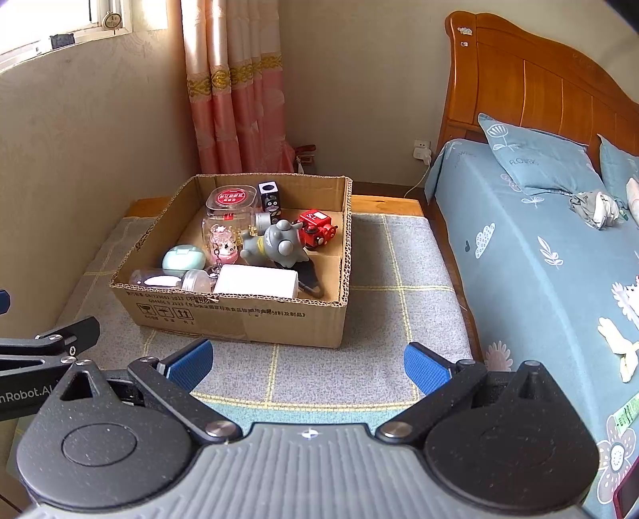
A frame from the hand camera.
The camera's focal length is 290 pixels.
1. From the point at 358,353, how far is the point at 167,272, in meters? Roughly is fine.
0.24 meters
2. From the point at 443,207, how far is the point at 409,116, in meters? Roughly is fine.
0.48 meters
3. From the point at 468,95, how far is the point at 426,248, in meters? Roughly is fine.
1.00 meters
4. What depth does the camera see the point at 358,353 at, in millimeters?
307 millimeters
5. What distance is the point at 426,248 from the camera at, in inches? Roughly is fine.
17 inches
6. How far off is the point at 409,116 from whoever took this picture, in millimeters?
1210 millimeters
